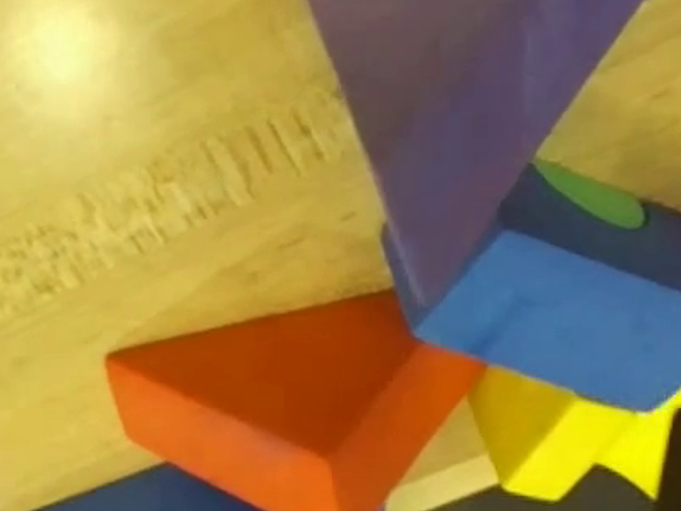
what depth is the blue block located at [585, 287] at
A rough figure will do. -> ~12 inches
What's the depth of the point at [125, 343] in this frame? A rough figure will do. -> ~13 inches
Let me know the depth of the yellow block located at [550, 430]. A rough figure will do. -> ~13 inches
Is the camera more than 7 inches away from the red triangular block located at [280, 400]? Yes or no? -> yes
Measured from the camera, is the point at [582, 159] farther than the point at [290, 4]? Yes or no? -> yes
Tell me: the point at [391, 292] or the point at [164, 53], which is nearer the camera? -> the point at [164, 53]
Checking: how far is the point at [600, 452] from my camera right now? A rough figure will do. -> ~14 inches
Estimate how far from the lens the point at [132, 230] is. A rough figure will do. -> ~12 inches
